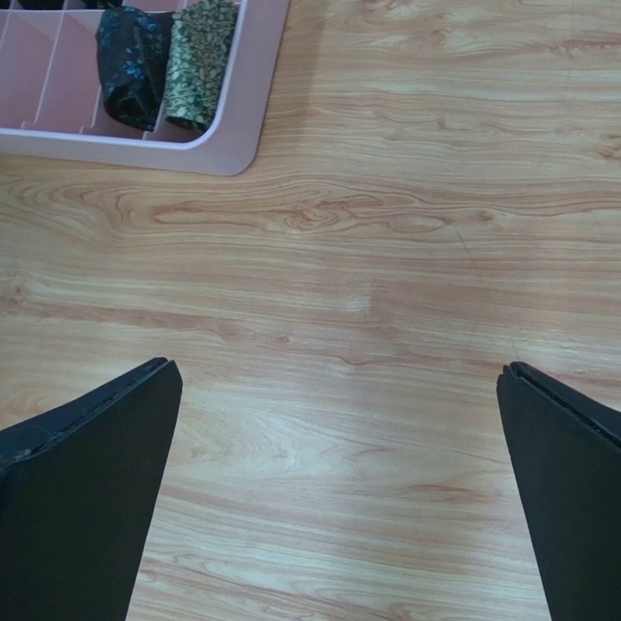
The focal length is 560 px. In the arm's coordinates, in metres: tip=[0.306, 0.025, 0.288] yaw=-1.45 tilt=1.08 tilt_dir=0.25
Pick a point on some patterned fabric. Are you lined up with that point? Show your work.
Patterned fabric: pixel (203, 27)
Going straight down, the gripper lands at: (431, 395)
Gap right in the picture ≈ -0.138 m
Gap up in the picture ≈ 0.254 m
Picture right, in the arm's axes = (cos(yaw), sin(yaw)) = (cos(-1.45), sin(-1.45)) = (0.121, -0.993)
Picture up, in the arm's axes = (-sin(yaw), cos(yaw)) = (0.993, 0.121)
Move = gap right × picture right + gap up × picture up = -0.138 × (0.121, -0.993) + 0.254 × (0.993, 0.121) = (0.236, 0.168) m
New position = tip + move = (0.306, 0.025) + (0.236, 0.168) = (0.542, 0.193) m
Length of the move = √(0.236² + 0.168²) = 0.290 m
Lined up (within 0.02 m)? 0.290 ≥ 0.02, so no
